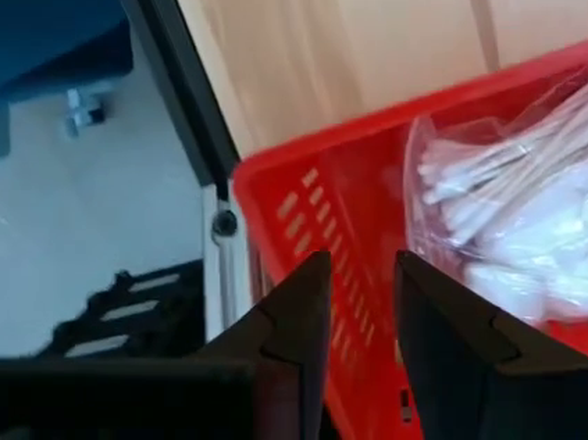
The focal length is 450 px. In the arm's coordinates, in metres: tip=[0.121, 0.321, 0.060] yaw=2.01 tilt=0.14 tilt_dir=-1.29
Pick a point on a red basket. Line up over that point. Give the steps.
Red basket: pixel (334, 218)
Spot straight below the gripper: (372, 183)
Error right in the image ≈ -0.014 m
Error up in the image ≈ -0.010 m
Image right, in the arm's axes = (cos(yaw), sin(yaw)) = (cos(2.01), sin(2.01)) = (-0.425, 0.905)
Image up, in the arm's axes = (-sin(yaw), cos(yaw)) = (-0.905, -0.425)
Move = error right * image right + error up * image up = -0.014 * (-0.425, 0.905) + (-0.010) * (-0.905, -0.425) = (0.015, -0.008) m
Target = tip + move = (0.121, 0.321) + (0.015, -0.008) = (0.136, 0.313) m
Distance to move = sqrt(0.015^2 + (-0.008)^2) = 0.017 m
Lined up already (within 0.02 m)? 0.017 < 0.02, so yes
